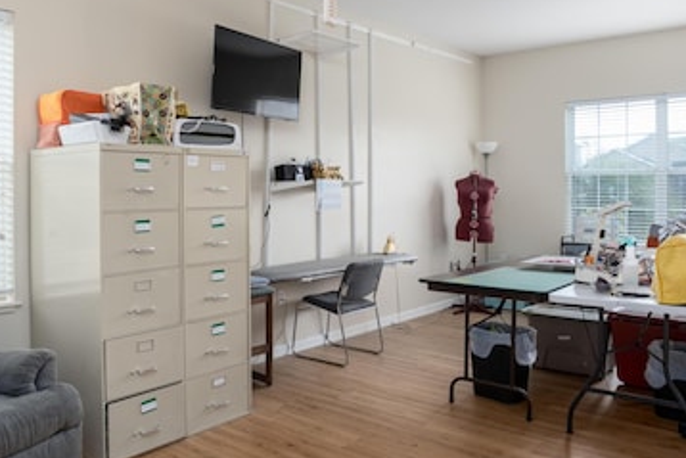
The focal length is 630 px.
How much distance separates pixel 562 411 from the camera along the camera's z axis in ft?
12.5

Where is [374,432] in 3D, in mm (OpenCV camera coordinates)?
(167, 1098, 3480)

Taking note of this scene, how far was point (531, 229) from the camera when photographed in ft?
23.5

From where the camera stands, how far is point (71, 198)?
10.1ft

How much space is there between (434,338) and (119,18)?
361cm

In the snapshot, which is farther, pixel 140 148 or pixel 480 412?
pixel 480 412

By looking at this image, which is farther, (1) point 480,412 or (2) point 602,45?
(2) point 602,45

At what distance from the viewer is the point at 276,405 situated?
153 inches

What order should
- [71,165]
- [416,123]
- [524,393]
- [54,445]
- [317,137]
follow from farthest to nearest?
[416,123]
[317,137]
[524,393]
[71,165]
[54,445]

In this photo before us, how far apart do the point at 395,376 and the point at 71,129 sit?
8.80 ft

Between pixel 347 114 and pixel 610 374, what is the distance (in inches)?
115

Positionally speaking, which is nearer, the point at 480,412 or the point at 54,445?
the point at 54,445

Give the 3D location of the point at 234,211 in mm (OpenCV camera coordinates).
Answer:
(-632, -104, 3622)

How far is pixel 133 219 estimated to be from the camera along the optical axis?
121 inches

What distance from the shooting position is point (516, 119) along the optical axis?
7.23 m

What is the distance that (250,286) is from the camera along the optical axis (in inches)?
151

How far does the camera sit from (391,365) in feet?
15.6

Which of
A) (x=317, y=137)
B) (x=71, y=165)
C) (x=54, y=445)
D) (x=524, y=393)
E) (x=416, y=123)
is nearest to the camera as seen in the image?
(x=54, y=445)

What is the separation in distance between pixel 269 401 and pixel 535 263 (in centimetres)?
222

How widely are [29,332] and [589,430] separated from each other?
10.1 ft

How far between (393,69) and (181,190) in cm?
332

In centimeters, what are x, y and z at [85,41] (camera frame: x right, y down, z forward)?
(-151, -110, 358)

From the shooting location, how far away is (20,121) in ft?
10.8
